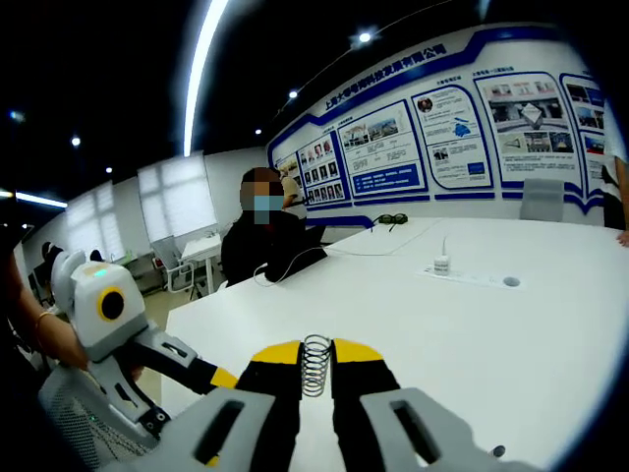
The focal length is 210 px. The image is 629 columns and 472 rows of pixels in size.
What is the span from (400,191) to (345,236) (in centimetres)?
135.0

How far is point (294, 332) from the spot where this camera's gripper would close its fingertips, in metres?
0.245

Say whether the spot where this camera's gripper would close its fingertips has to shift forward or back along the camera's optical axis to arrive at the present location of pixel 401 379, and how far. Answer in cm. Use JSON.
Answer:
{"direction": "forward", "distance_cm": 6.9}

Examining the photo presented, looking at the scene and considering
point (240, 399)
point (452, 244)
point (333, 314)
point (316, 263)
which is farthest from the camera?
point (316, 263)

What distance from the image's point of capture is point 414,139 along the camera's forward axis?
73.57 inches

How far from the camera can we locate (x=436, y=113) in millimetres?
1527

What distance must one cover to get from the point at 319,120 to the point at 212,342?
332.6cm

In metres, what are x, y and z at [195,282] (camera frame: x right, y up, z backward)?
(-1.181, -0.379, -1.710)

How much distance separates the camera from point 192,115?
6.824ft

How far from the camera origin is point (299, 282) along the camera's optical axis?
0.567 m

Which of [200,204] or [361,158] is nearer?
[361,158]

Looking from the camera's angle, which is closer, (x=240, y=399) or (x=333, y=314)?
(x=240, y=399)

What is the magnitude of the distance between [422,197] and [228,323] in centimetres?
227.1

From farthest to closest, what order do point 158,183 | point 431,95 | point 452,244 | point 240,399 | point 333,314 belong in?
1. point 158,183
2. point 431,95
3. point 452,244
4. point 333,314
5. point 240,399

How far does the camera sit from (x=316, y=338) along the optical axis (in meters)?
0.317

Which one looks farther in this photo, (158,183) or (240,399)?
(158,183)

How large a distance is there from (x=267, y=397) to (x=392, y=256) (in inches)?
23.44

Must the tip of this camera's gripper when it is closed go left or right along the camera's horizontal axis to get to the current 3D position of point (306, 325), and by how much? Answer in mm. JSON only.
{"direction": "left", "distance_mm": 26}

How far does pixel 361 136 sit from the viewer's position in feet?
7.930

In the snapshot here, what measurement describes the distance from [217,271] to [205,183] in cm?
247.7

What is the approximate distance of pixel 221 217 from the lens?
4.203 meters

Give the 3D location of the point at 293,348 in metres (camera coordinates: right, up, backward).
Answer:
(-0.012, -0.050, -0.089)

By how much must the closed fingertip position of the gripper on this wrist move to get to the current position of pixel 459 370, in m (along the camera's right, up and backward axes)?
(0.167, -0.092, -0.045)

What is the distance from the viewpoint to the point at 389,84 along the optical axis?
1758 millimetres

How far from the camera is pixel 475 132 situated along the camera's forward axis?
4.272 feet

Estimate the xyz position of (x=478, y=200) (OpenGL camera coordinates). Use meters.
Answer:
(1.567, 0.422, -1.548)

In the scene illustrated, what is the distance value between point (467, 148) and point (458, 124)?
0.258 metres
